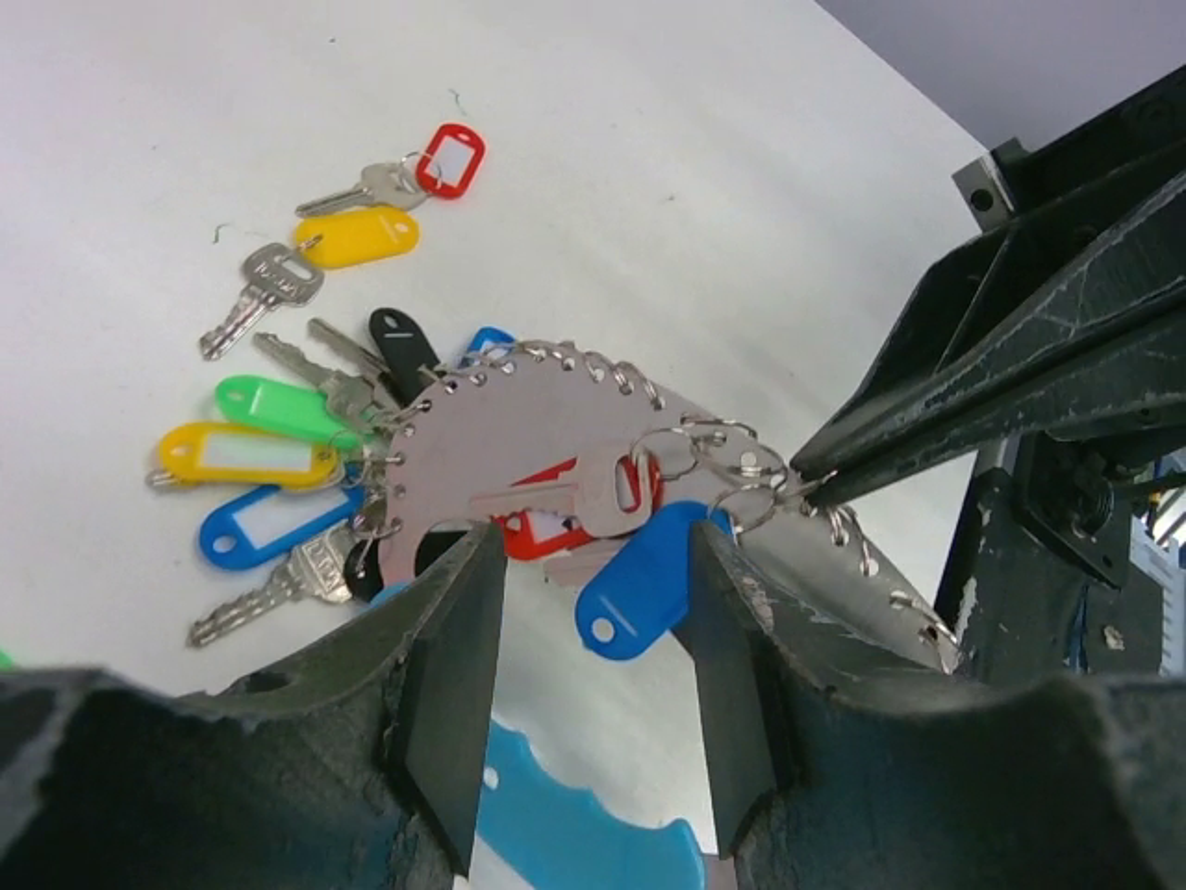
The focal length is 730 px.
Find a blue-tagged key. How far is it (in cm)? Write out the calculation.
Position in the image: (636, 597)
Opposite edges: (590, 647), (721, 511)
Span in pixels = √((721 − 590)² + (647 − 511)²) = 189 px
Actual span ≈ 4.8 cm
Depth = focal length × actual span ÷ span in pixels = 730 × 4.8 ÷ 189 = 18.5 cm
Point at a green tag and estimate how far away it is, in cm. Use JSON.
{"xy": [262, 403], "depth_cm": 22.2}
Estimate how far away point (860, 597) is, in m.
0.164
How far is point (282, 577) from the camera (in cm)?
20.6
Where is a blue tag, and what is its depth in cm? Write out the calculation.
Position in the image: (256, 527)
Opposite edges: (203, 552), (341, 487)
Span in pixels = √((341 − 203)² + (552 − 487)²) = 153 px
Actual span ≈ 4.2 cm
Depth = focal length × actual span ÷ span in pixels = 730 × 4.2 ÷ 153 = 20.0 cm
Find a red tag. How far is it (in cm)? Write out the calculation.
Position in the image: (447, 167)
Opposite edges: (425, 148), (475, 173)
Span in pixels = √((475 − 425)² + (173 − 148)²) = 56 px
Actual span ≈ 2.3 cm
Depth = focal length × actual span ÷ span in pixels = 730 × 2.3 ÷ 56 = 30.0 cm
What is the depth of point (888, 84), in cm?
54.2
